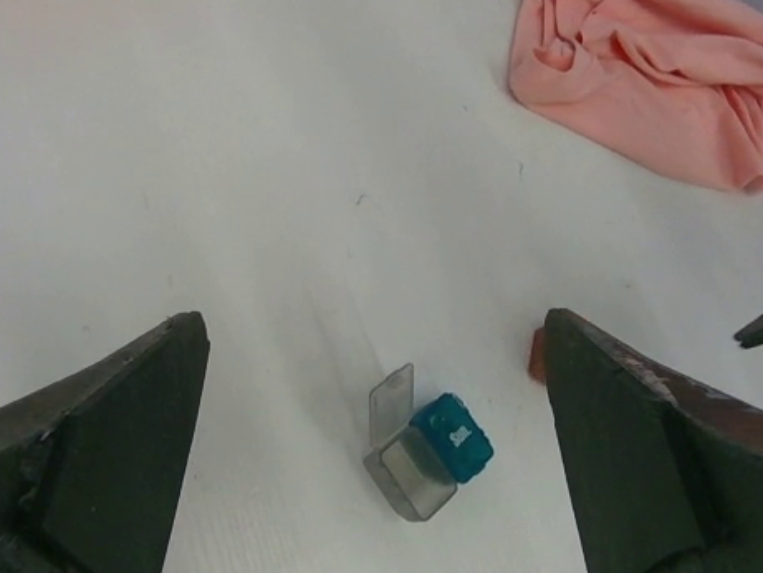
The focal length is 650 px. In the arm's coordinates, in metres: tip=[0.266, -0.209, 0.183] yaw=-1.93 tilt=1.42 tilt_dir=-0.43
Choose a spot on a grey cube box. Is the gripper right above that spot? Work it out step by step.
Grey cube box: pixel (406, 474)
Where the gripper would land: (205, 461)
Gap right in the image ≈ 0.090 m
Gap up in the image ≈ -0.003 m
Image right, in the arm's axes = (cos(yaw), sin(yaw)) = (cos(-1.93), sin(-1.93)) = (-0.352, -0.936)
Image up, in the arm's axes = (-sin(yaw), cos(yaw)) = (0.936, -0.352)
Move = gap right · image right + gap up · image up = 0.090 · (-0.352, -0.936) + (-0.003) · (0.936, -0.352) = (-0.034, -0.083) m
Target = tip + move = (0.266, -0.209) + (-0.034, -0.083) = (0.232, -0.292) m
Distance to move = √((-0.034)² + (-0.083)²) = 0.090 m
Lined up (within 0.02 m)? 0.090 ≥ 0.02, so no
